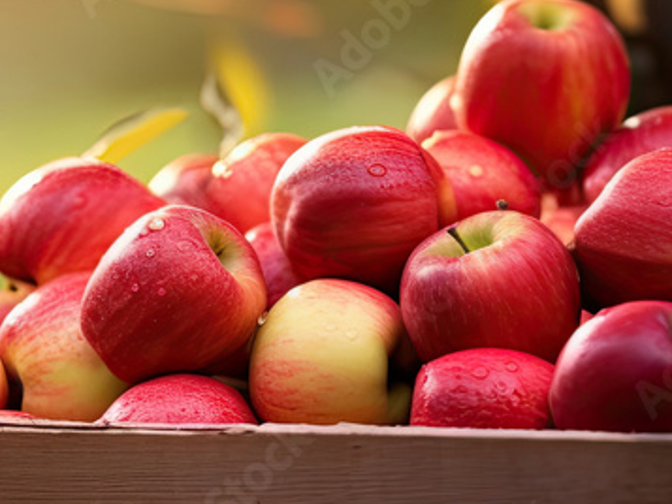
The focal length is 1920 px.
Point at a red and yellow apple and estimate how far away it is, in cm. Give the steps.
Position in the image: (172, 296)
Edge pixels: (91, 346), (251, 247)
Span in pixels = √((251 − 91)² + (346 − 247)²) = 188 px
Actual span ≈ 7.9 cm
Distance from the camera = focal length × actual span / span in pixels = 1920 × 7.9 / 188 = 80.7 cm
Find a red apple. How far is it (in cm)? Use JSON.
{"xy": [650, 373], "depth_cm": 70.2}
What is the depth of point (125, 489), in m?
0.733
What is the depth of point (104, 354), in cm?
81.2
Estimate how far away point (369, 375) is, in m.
0.791
